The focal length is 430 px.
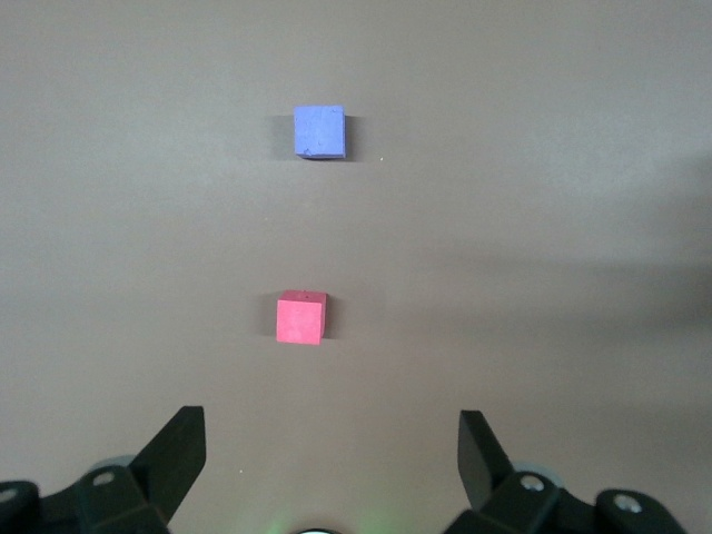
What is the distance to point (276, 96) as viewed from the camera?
587 millimetres

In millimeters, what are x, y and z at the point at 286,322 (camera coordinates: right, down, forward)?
(-99, 68, 585)

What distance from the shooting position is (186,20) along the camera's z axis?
571 millimetres

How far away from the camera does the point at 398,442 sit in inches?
26.62

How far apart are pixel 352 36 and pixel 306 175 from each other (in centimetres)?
19.3

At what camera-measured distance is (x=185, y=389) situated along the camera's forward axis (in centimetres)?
66.7

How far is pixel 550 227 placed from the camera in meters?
0.613

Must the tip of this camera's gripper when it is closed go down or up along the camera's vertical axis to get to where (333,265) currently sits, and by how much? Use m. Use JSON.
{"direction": "up", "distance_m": 0.072}

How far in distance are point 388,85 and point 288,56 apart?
14.0 centimetres

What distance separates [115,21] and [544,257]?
67.5 centimetres

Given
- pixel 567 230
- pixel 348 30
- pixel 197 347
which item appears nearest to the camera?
pixel 348 30

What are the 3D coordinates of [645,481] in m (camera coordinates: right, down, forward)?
(0.456, 0.333, 0.680)

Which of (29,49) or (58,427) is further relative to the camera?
(58,427)

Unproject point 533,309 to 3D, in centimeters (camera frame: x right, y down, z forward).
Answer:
(25.7, 5.6, 63.4)

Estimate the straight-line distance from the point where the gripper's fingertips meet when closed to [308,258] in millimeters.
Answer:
474

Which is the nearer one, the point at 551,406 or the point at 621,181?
the point at 621,181

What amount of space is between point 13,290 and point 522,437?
2.651 feet

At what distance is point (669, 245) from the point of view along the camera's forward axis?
2.012ft

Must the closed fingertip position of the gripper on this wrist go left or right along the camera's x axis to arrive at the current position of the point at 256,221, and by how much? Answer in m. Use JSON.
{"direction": "left", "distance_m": 0.137}

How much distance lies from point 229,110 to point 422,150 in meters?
0.271

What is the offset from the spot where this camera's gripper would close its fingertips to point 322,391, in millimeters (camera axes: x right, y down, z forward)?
(-47, 121, 499)

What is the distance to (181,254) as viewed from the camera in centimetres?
62.9

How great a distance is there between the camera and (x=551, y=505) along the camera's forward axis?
0.097 meters

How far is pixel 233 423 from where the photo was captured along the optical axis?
2.216 ft

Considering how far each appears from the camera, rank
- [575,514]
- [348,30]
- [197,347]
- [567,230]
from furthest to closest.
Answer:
[197,347] > [567,230] > [348,30] > [575,514]

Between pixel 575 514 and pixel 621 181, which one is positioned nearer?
pixel 575 514

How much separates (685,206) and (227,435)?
760mm
